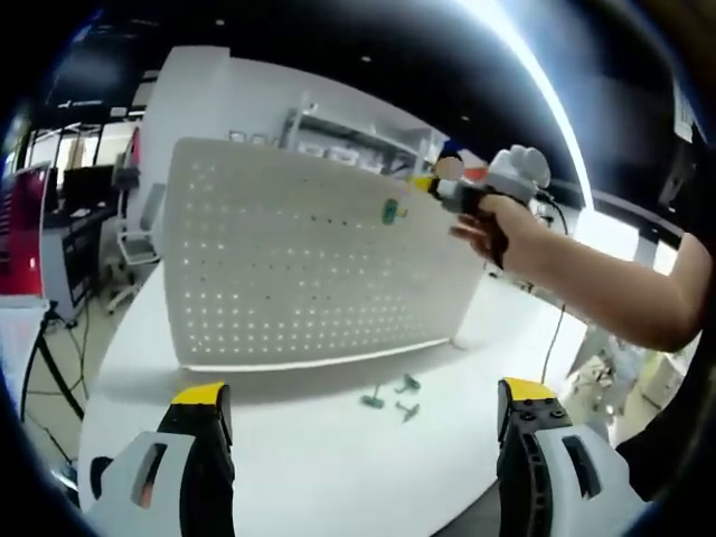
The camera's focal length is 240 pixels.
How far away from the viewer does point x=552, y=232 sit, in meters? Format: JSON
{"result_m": 0.179}
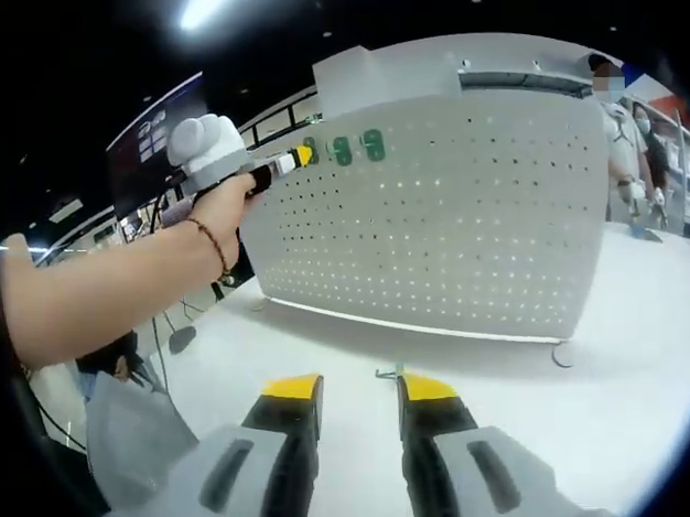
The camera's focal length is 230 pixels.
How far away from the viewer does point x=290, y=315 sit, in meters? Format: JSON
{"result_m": 0.529}
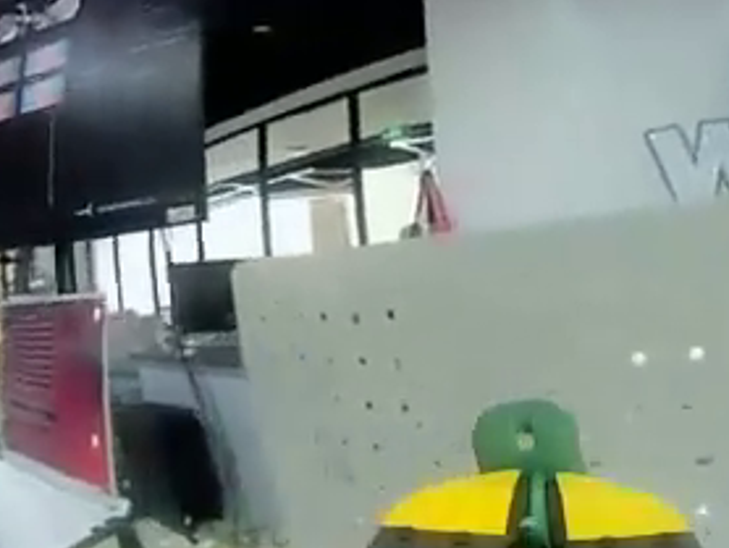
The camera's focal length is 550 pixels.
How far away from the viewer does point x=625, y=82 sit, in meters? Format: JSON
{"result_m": 2.410}
